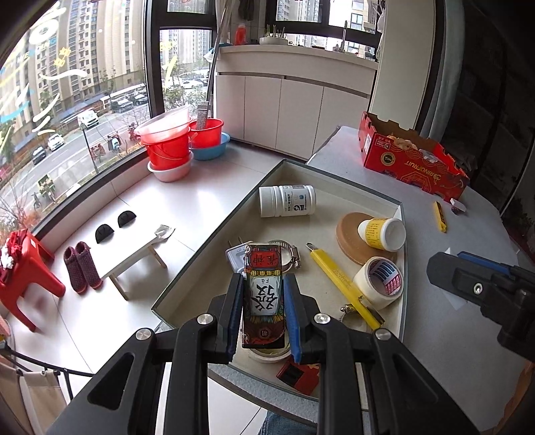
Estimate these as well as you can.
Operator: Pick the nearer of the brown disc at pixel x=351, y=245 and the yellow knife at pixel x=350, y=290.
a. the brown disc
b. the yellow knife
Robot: b
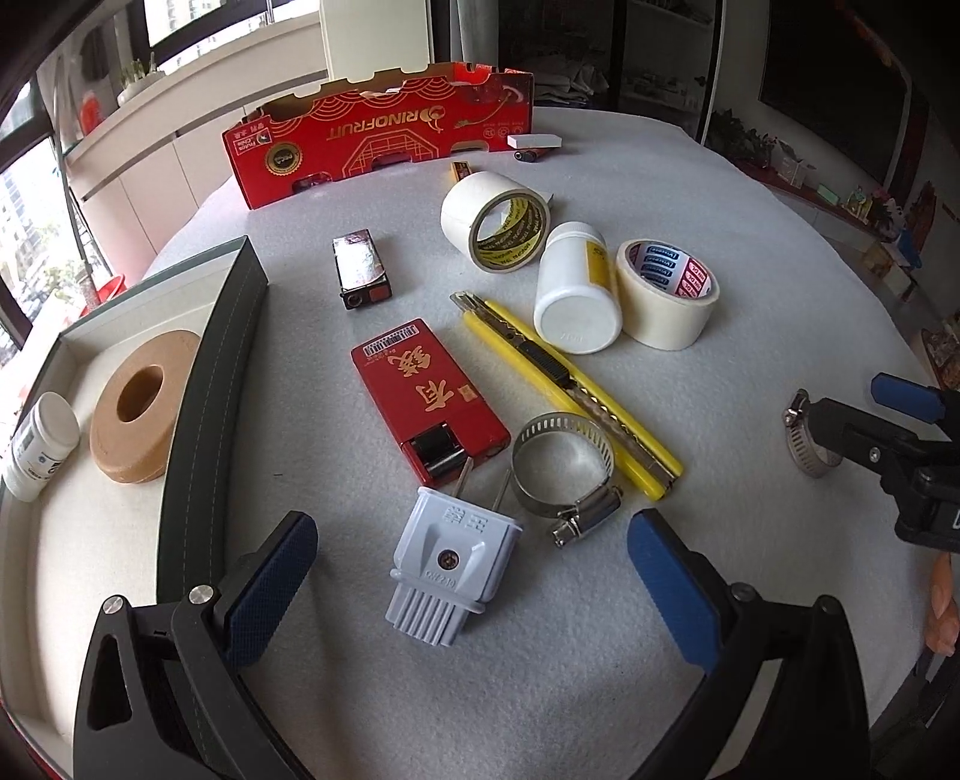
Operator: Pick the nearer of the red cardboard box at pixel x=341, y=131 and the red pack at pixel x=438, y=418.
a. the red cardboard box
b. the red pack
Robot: b
